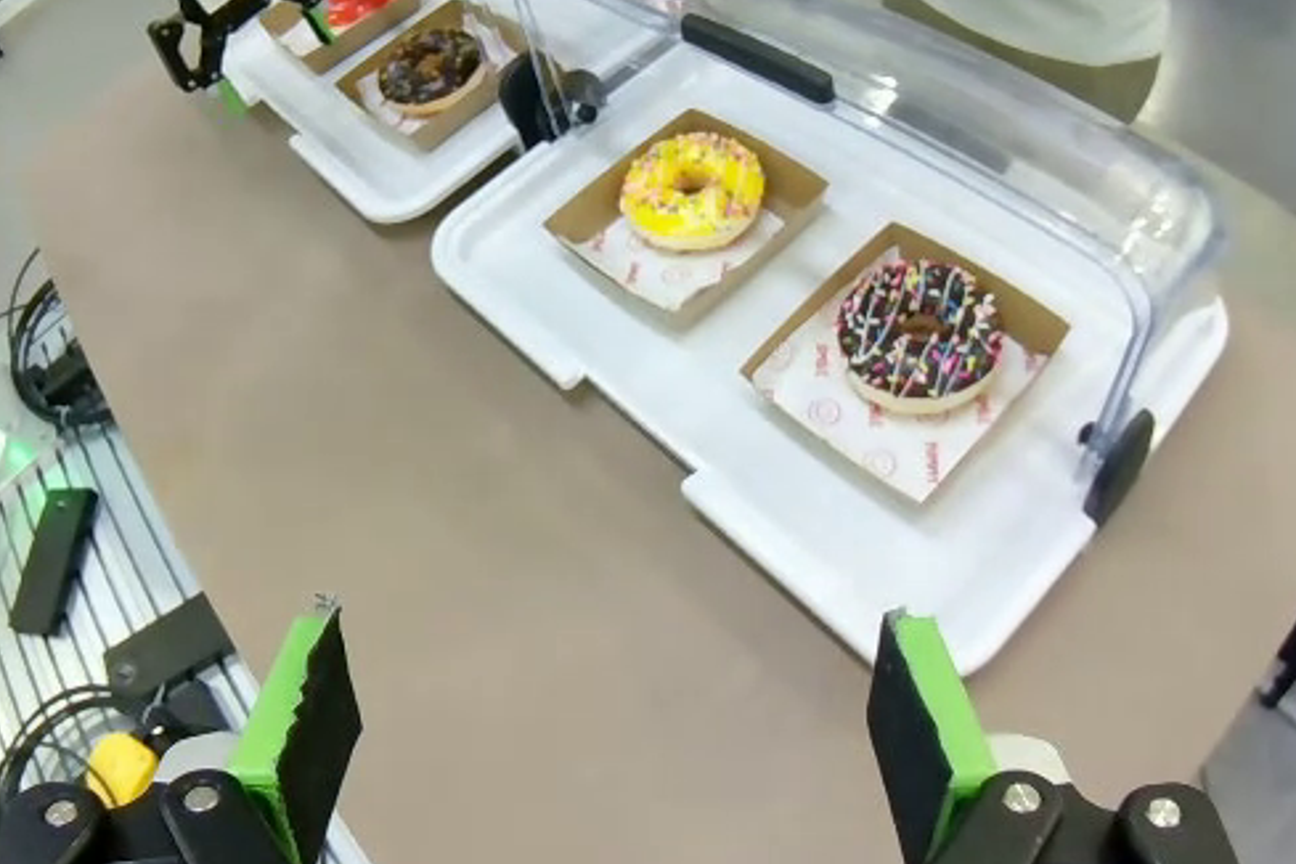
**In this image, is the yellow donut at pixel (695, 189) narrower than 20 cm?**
Yes.

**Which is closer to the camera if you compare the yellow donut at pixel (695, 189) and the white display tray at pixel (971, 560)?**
The white display tray.

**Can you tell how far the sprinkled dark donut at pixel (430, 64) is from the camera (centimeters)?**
78.8 cm.

